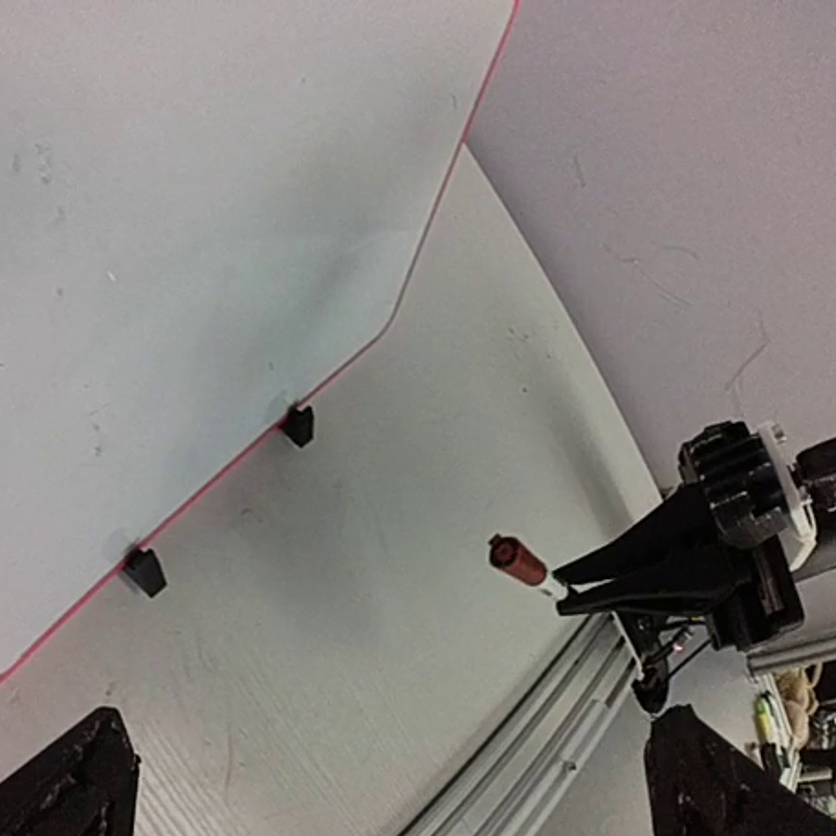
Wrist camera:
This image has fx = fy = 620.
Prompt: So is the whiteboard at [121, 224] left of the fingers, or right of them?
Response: left

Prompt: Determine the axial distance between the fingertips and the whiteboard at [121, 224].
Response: about 12.4 centimeters

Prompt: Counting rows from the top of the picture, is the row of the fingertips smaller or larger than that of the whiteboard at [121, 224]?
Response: larger

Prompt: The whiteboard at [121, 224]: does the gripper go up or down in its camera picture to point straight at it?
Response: up

